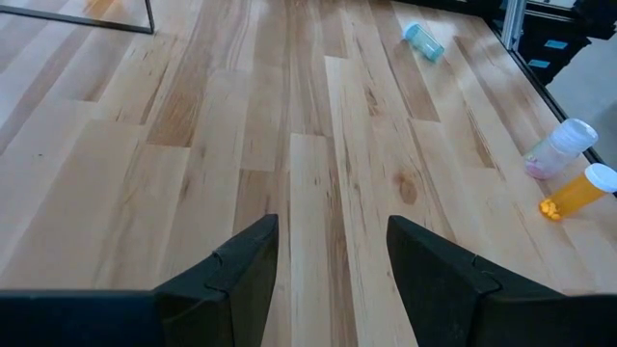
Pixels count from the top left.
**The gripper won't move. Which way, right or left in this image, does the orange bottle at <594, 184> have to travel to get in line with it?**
left

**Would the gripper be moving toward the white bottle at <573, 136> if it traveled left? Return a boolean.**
false

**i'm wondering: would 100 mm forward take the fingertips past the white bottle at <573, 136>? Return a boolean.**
false

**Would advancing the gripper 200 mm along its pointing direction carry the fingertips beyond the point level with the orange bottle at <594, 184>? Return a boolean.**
true

